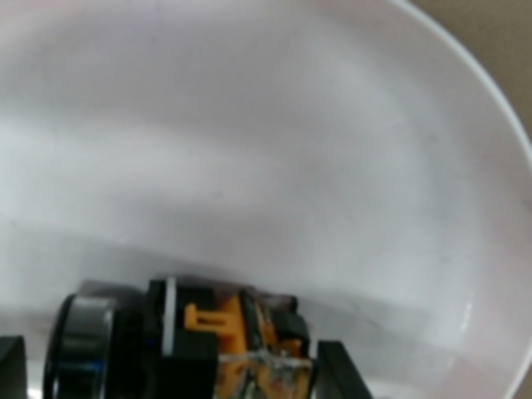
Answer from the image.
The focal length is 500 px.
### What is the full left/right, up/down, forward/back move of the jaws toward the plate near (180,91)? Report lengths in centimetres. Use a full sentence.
Expressed in the hand's own frame, the displacement to the plate near (180,91) is 0.4 centimetres to the right, 8.4 centimetres up and 3.1 centimetres back.

